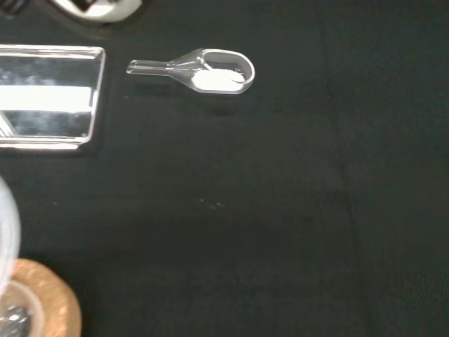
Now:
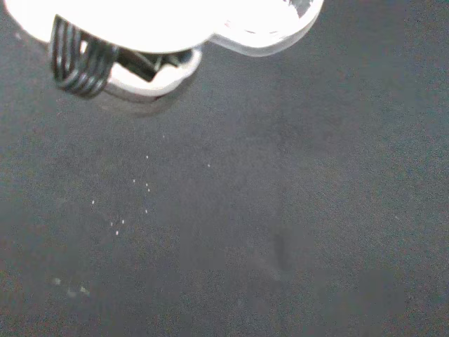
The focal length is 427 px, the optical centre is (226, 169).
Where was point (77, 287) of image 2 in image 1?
[213, 204]
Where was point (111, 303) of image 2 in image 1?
[237, 213]
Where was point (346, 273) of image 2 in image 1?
[391, 183]
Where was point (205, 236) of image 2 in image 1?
[290, 167]
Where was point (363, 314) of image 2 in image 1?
[406, 208]
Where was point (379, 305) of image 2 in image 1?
[416, 202]
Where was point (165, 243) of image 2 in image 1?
[264, 173]
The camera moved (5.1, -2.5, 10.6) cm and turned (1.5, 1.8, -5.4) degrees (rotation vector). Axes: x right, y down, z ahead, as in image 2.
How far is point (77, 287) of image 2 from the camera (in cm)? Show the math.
Same point in image 1: (213, 204)
Lens distortion: small
Corrected for the turn = (213, 204) rotated by (-1.5, -1.8, 5.4) degrees = (196, 213)
Parallax in x = 196 - 77 = 119 px
Pixels from centre = 196 - 226 = -30 px
Depth = (focal length × move right - pixels from centre × move ahead) / parallax = (427 × 5.1 - (-30) × 10.6) / 119 = (2177.7 - (-318)) / 119 = 2495.7 / 119 = 21.0 cm
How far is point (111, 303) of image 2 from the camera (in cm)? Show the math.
Same point in image 1: (237, 213)
Lens distortion: small
Corrected for the turn = (237, 213) rotated by (-1.5, -1.8, 5.4) degrees = (219, 225)
Parallax in x = 219 - 111 = 108 px
Pixels from centre = 219 - 226 = -7 px
Depth = (focal length × move right - pixels from centre × move ahead) / parallax = (427 × 5.1 - (-7) × 10.6) / 108 = (2177.7 - (-74.2)) / 108 = 2251.9 / 108 = 20.9 cm
